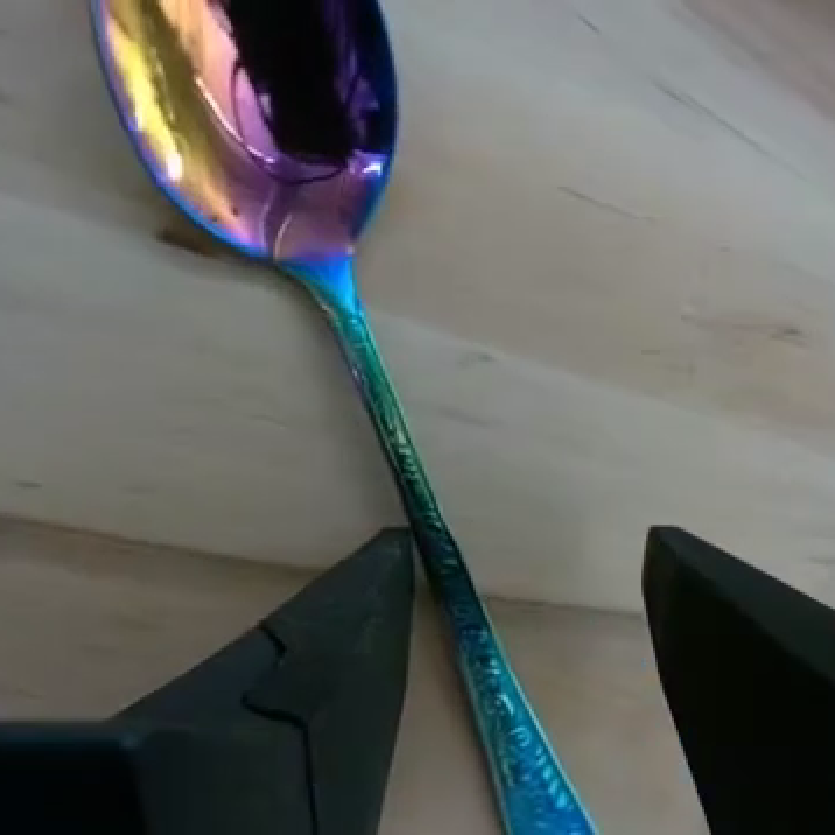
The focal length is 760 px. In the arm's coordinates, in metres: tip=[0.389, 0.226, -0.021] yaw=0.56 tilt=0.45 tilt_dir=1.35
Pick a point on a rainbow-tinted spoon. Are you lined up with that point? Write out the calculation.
Rainbow-tinted spoon: at (269, 117)
Where the gripper would land: (531, 559)
Gap right in the image: about -0.037 m
Gap up in the image: about 0.055 m
Image right, in the arm's axes = (cos(yaw), sin(yaw)) = (cos(0.56), sin(0.56)) = (0.847, 0.531)
Image up, in the arm's axes = (-sin(yaw), cos(yaw)) = (-0.531, 0.847)
Move = gap right * image right + gap up * image up = -0.037 * (0.847, 0.531) + 0.055 * (-0.531, 0.847) = (-0.061, 0.027) m
Goal = tip + move = (0.389, 0.226) + (-0.061, 0.027) = (0.328, 0.253) m
Length of the move = sqrt((-0.061)^2 + 0.027^2) = 0.067 m
Lined up (within 0.02 m)? 0.067 >= 0.02, so no
